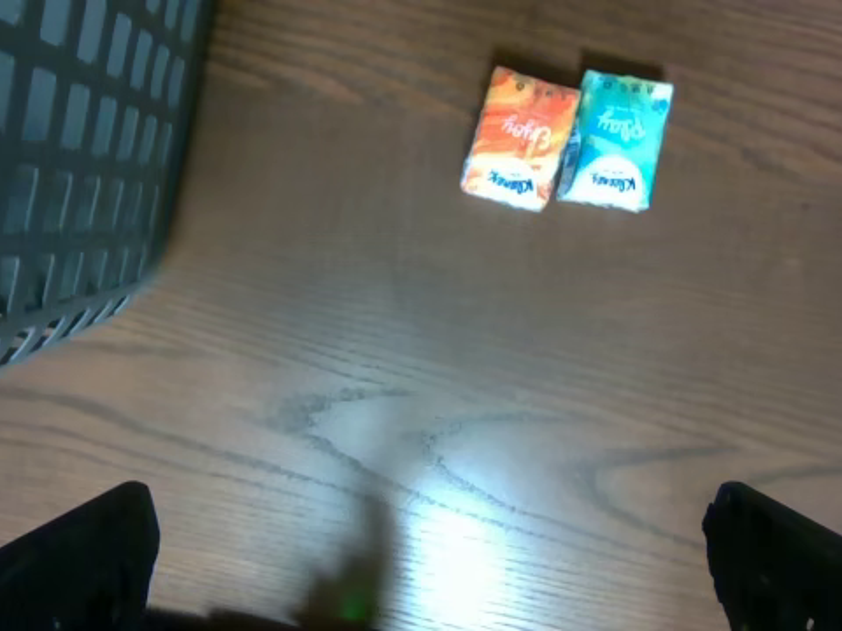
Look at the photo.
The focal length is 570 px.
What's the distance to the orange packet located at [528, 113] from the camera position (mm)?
~330 mm
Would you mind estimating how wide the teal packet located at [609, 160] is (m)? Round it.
~0.05 m
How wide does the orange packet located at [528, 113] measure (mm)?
~50 mm
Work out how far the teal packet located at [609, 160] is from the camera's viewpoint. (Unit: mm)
~326 mm
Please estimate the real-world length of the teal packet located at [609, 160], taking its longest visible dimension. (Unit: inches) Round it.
~3 in
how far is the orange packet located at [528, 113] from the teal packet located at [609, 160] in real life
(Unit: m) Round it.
~0.05 m
